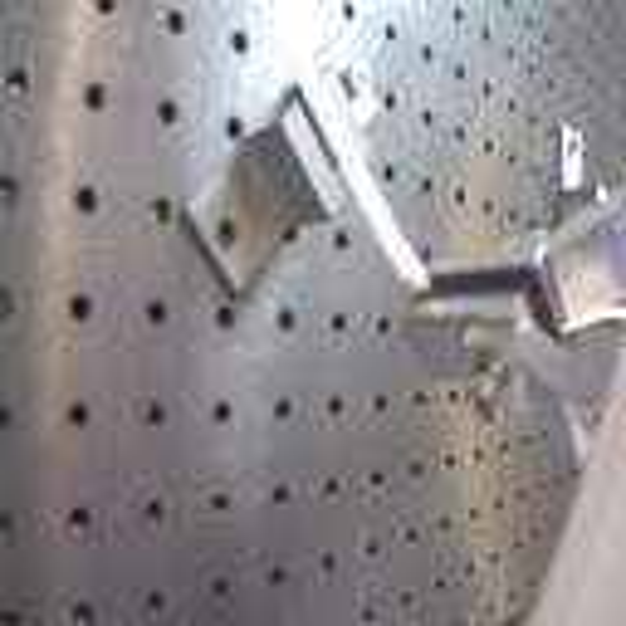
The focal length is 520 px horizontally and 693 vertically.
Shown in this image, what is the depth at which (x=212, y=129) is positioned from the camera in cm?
16.8

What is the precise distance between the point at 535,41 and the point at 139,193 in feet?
0.850

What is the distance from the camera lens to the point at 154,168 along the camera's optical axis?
0.512 feet

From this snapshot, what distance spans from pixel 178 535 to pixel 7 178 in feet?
0.336

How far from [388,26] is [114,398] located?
166 millimetres

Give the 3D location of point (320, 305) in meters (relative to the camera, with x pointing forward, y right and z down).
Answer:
(0.196, 0.001, -0.003)

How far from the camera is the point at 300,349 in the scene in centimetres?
19.1

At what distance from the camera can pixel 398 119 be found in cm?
21.9

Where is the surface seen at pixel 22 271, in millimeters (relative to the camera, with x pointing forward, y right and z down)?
(132, -86, -10)

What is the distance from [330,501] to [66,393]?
0.352 feet

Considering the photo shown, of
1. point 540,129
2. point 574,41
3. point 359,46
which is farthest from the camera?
point 574,41

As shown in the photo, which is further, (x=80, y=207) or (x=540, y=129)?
(x=540, y=129)

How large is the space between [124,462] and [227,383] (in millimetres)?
41

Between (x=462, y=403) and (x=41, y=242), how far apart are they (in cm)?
19.6

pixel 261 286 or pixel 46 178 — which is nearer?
pixel 46 178

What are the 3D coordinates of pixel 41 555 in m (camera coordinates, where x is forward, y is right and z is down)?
(0.136, -0.084, 0.055)

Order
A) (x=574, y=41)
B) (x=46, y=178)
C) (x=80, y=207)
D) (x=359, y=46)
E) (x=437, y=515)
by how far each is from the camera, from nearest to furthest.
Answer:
1. (x=46, y=178)
2. (x=80, y=207)
3. (x=359, y=46)
4. (x=437, y=515)
5. (x=574, y=41)

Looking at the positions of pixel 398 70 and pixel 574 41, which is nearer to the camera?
pixel 398 70

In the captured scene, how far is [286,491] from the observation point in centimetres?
19.2

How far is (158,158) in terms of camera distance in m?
0.157

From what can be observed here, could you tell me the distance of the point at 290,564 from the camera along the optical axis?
7.50 inches

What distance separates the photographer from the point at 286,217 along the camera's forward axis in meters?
0.180

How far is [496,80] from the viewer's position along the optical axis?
26.3 cm
